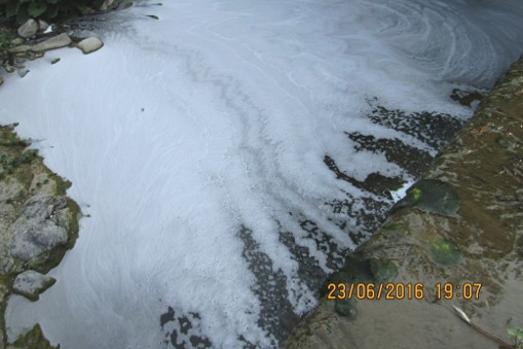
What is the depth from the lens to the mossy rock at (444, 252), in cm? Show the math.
Edge pixels: (430, 253), (462, 253)
Physical size parallel to the image plane ≈ 10.8 cm
Apparent size = 462 − 430 = 32 px
Focal length ≈ 450 px
Depth = focal length × physical size ÷ apparent size = 450 × 10.8 ÷ 32 = 151.9 cm
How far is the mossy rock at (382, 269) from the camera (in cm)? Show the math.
Edge pixels: (370, 270), (397, 270)
Physical size parallel to the image plane ≈ 9.4 cm
Apparent size = 397 − 370 = 27 px
Depth = focal length × physical size ÷ apparent size = 450 × 9.4 ÷ 27 = 156.7 cm
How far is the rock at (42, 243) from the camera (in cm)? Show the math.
Edge pixels: (10, 254), (63, 227)
Physical size parallel to the image plane ≈ 28.3 cm
Apparent size = √((63 − 10)² + (254 − 227)²) = 59 px
Depth = focal length × physical size ÷ apparent size = 450 × 28.3 ÷ 59 = 215.8 cm
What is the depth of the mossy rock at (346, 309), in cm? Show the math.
Edge pixels: (334, 308), (356, 308)
Physical size parallel to the image plane ≈ 7.2 cm
Apparent size = 356 − 334 = 22 px
Depth = focal length × physical size ÷ apparent size = 450 × 7.2 ÷ 22 = 147.3 cm
